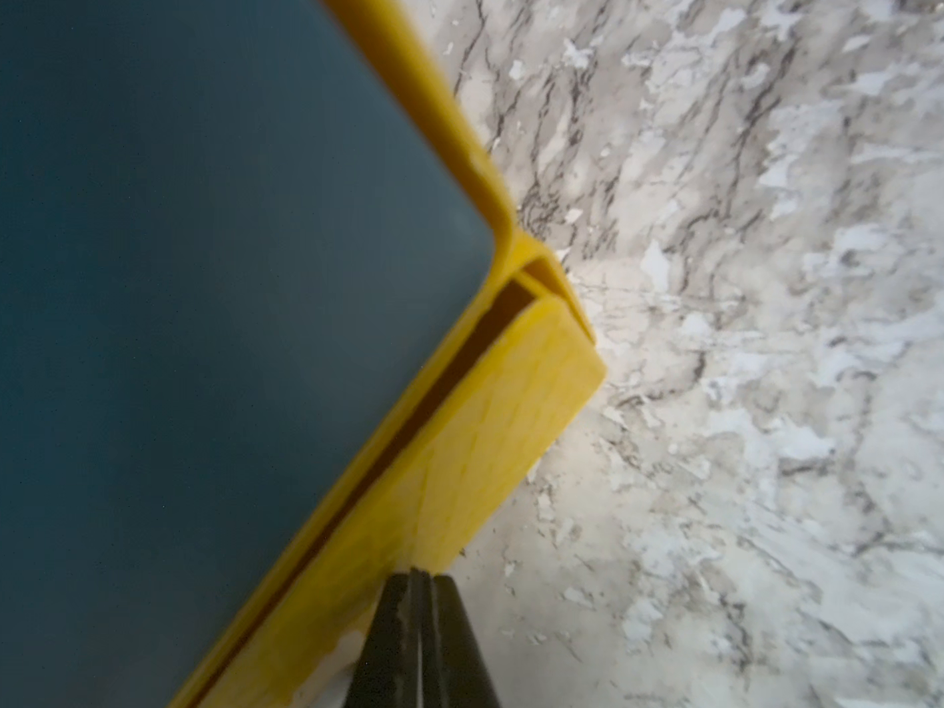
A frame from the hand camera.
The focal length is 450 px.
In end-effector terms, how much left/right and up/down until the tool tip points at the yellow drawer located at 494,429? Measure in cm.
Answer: 1.6 cm to the right and 3.4 cm up
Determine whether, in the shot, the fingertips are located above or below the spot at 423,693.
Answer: above
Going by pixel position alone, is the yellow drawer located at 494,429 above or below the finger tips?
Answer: above
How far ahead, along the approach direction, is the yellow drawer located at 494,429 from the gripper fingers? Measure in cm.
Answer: roughly 0.8 cm
